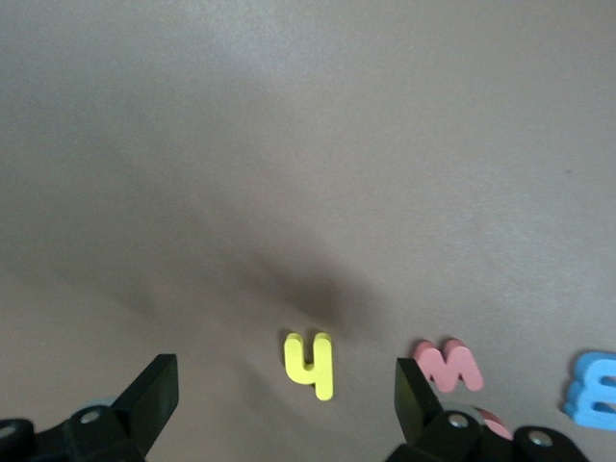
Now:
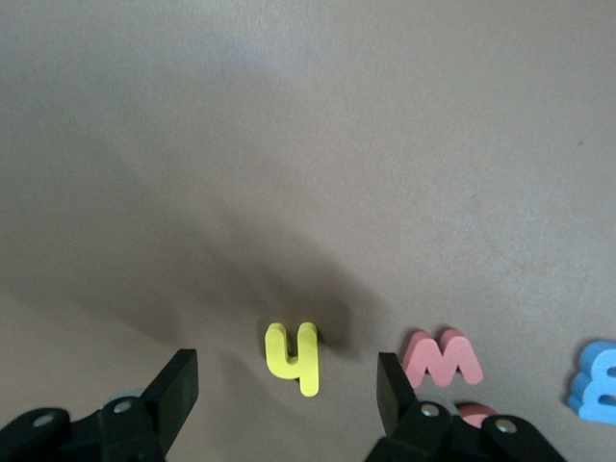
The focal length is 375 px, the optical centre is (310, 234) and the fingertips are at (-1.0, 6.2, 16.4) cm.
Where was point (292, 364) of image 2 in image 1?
[309, 370]
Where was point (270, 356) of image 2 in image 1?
[289, 363]
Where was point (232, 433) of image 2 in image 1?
[248, 436]
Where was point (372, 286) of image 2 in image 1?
[381, 300]
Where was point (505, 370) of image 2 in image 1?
[504, 378]
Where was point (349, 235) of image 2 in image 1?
[359, 253]
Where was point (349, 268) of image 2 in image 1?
[359, 282]
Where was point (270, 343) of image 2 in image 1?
[289, 351]
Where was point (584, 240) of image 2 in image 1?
[575, 259]
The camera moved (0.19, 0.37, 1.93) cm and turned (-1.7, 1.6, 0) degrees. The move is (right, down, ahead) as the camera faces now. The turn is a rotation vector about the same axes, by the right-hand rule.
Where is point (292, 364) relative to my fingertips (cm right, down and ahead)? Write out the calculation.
Same point in image 1: (309, 370)
Lens distortion: small
Without the rotation = (309, 370) rotated by (1.7, -1.6, 0) degrees = (299, 358)
Parallax in x = 299 - 292 = 7 px, too small to triangulate
Estimated depth ≈ 16.8 cm
Right of the camera = (x - centre x) · depth / focal length = (292 - 310) · 16.8 / 375 = -0.8 cm
Down from the camera = (y - centre y) · depth / focal length = (364 - 234) · 16.8 / 375 = 5.8 cm
From the fingertips = (right, down, depth) - fingertips = (-0.8, 5.8, 16.8) - (-1.0, 6.2, 16.4) = (0.2, -0.4, 0.4) cm
If I closed now, would that point be between the fingertips? yes
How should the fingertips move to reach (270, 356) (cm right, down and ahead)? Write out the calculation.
Same point in image 1: (289, 363)
Lens distortion: small
Without the rotation = (289, 363) rotated by (1.7, -1.6, 0) degrees = (279, 351)
Parallax in x = 279 - 270 = 9 px, too small to triangulate
Estimated depth ≈ 16.7 cm
Right of the camera = (x - centre x) · depth / focal length = (270 - 310) · 16.7 / 375 = -1.8 cm
Down from the camera = (y - centre y) · depth / focal length = (356 - 234) · 16.7 / 375 = 5.4 cm
From the fingertips = (right, down, depth) - fingertips = (-1.8, 5.4, 16.7) - (-1.0, 6.2, 16.4) = (-0.8, -0.8, 0.3) cm
If I closed now, would that point be between the fingertips? yes
